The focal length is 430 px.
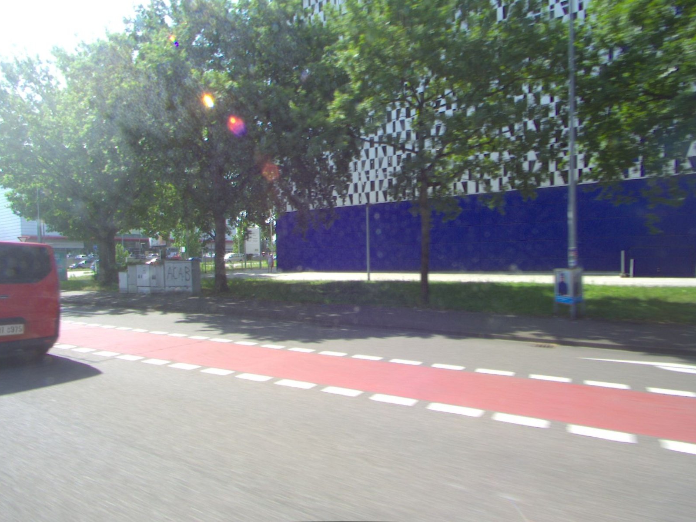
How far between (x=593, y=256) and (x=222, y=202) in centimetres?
1995

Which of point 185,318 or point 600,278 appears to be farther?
point 600,278

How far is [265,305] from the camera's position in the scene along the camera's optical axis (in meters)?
15.8

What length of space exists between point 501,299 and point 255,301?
927cm

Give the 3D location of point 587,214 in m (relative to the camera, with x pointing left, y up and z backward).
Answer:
(-13.30, 2.49, -23.98)

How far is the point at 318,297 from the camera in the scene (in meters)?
16.8

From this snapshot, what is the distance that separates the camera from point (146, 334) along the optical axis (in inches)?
384

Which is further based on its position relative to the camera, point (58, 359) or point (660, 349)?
point (660, 349)

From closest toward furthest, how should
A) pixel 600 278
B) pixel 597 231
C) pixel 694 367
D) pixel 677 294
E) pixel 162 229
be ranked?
pixel 694 367, pixel 677 294, pixel 600 278, pixel 597 231, pixel 162 229

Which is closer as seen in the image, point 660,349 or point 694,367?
point 694,367

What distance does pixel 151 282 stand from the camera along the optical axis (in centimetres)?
2127

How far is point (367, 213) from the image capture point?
3141cm

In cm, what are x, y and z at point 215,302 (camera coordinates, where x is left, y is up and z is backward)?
(523, -158, -1683)

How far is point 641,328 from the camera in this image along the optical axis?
9911 mm

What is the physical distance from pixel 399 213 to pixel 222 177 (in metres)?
14.2

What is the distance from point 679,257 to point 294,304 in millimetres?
19807

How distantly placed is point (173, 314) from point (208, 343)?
6.25 meters

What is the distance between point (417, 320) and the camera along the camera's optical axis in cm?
1143

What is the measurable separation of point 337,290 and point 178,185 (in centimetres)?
1006

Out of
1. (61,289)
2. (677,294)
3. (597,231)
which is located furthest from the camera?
(597,231)

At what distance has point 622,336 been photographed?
9.00 metres

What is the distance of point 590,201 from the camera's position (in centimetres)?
2390

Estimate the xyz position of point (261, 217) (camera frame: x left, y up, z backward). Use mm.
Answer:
(4626, 2236, -22673)
